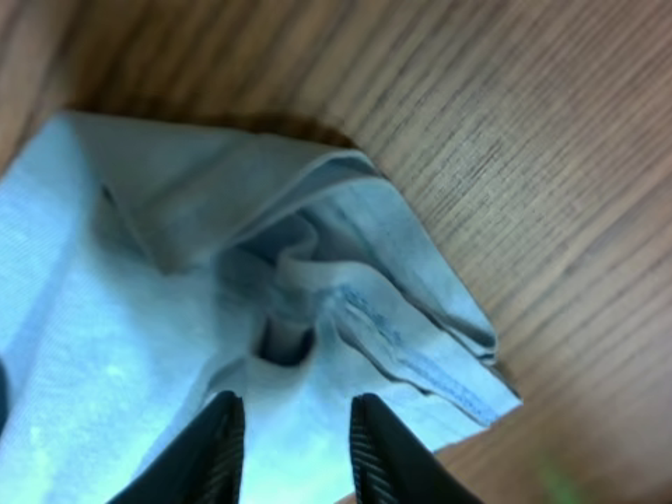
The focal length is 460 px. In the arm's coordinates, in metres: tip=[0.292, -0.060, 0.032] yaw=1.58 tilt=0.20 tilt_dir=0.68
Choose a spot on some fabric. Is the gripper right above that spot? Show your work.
Fabric: at (182, 263)
Going straight down, the gripper lands at: (280, 309)
Gap right in the picture ~ -0.023 m
Gap up in the picture ~ 0.017 m
Picture right, in the arm's axes = (cos(yaw), sin(yaw)) = (cos(1.58), sin(1.58)) = (-0.009, 1.000)
Picture up, in the arm's axes = (-sin(yaw), cos(yaw)) = (-1.000, -0.009)
Move = gap right * picture right + gap up * picture up = -0.023 * (-0.009, 1.000) + 0.017 * (-1.000, -0.009) = (-0.017, -0.023) m
Target = tip + move = (0.292, -0.060) + (-0.017, -0.023) = (0.275, -0.083) m
Length of the move = sqrt((-0.017)**2 + (-0.023)**2) = 0.029 m
Lined up (within 0.02 m)? 0.029 >= 0.02, so no
